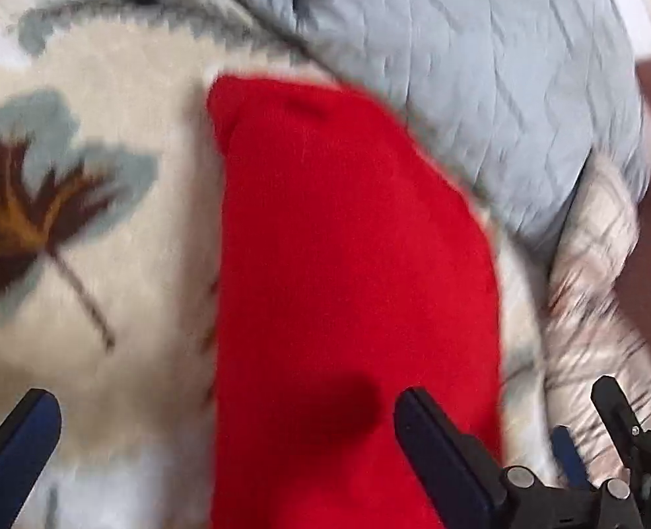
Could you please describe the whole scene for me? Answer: A piece of bright red fabric lies on a cream blanket decorated with a dark leaf design. A pale grey-blue quilted item and some pinkish patterned fabric are beyond it. Dark gripper parts are visible along the lower edge of the photo.
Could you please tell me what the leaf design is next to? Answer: The leaf design is to the left of the red fabric.
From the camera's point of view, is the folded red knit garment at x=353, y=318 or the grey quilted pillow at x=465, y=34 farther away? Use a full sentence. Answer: Between the grey quilted pillow at x=465, y=34 and the folded red knit garment at x=353, y=318, the more distant from the lens is the grey quilted pillow.
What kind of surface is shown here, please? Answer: It is a soft, cream-coloured blanket with a leaf pattern.
